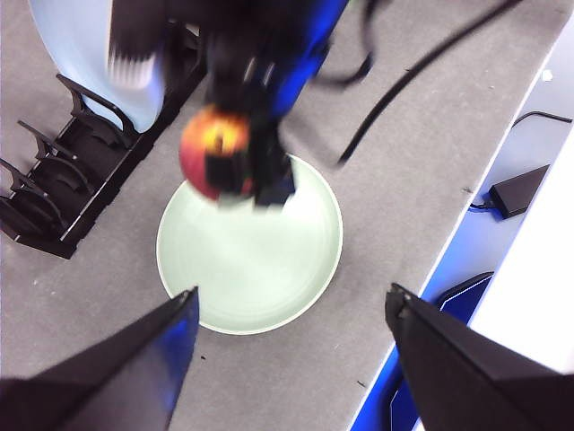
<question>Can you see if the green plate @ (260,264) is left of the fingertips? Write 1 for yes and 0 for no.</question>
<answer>1</answer>
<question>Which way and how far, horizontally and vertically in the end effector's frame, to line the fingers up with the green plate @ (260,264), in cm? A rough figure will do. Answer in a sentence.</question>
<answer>It's 3 centimetres left and 13 centimetres down in the gripper's frame.</answer>
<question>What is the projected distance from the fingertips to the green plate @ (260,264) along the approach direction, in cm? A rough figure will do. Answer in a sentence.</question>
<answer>Measured along the approach axis, the fingertips are short of the green plate @ (260,264) by 27 centimetres.</answer>
